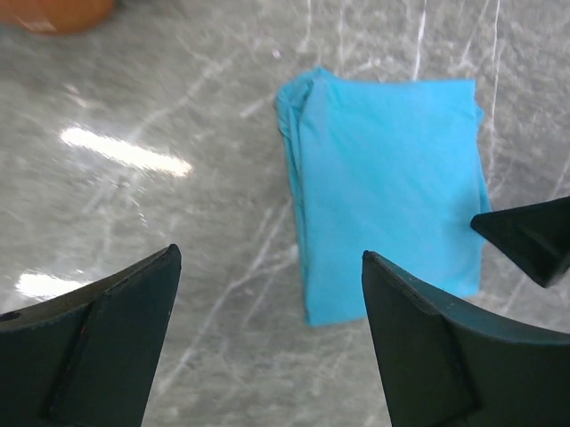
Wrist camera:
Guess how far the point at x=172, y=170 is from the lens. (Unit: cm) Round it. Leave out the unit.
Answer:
29
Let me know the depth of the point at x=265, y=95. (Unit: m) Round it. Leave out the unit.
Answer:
0.31
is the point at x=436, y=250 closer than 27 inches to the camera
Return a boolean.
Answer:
true
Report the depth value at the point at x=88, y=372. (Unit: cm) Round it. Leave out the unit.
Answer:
8
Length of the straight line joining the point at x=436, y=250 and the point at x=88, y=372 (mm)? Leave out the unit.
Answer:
342
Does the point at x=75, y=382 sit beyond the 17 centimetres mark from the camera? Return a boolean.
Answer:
false
